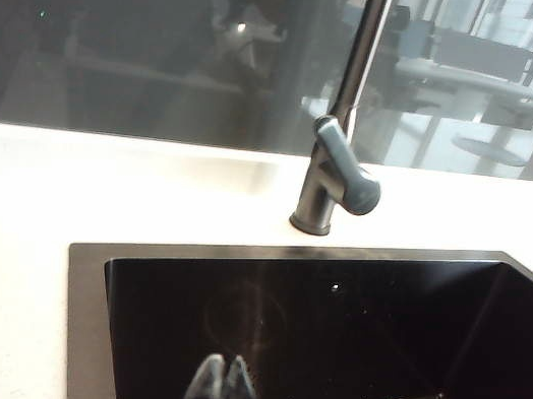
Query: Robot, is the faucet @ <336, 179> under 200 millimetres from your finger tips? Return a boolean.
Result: False
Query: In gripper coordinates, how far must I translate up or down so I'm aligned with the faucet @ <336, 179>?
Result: Down 121 millimetres
